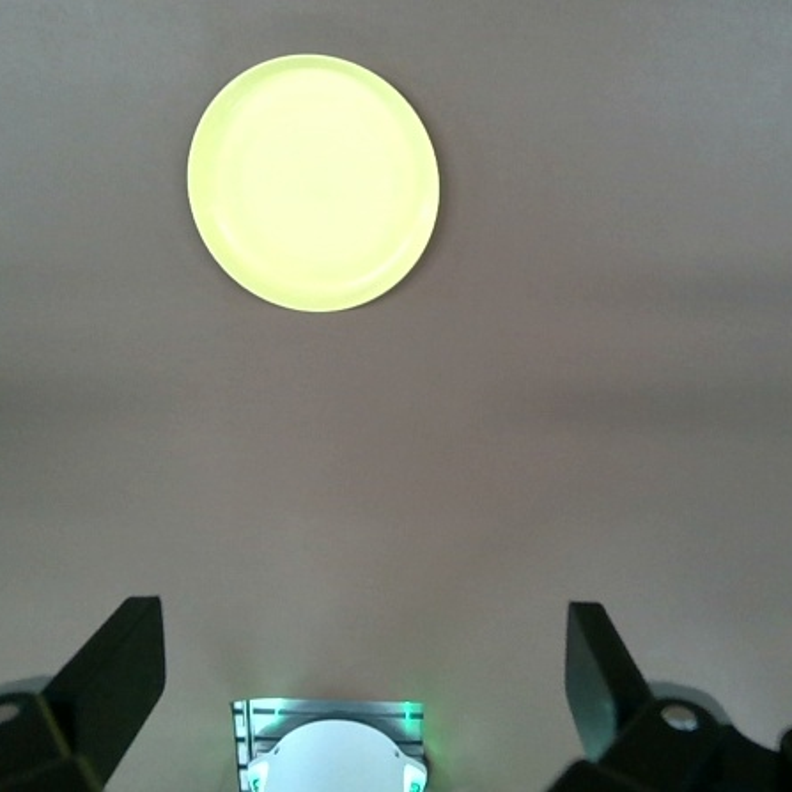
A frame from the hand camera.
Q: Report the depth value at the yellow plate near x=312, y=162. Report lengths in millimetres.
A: 511
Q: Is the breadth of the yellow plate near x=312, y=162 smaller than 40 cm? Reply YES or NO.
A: YES
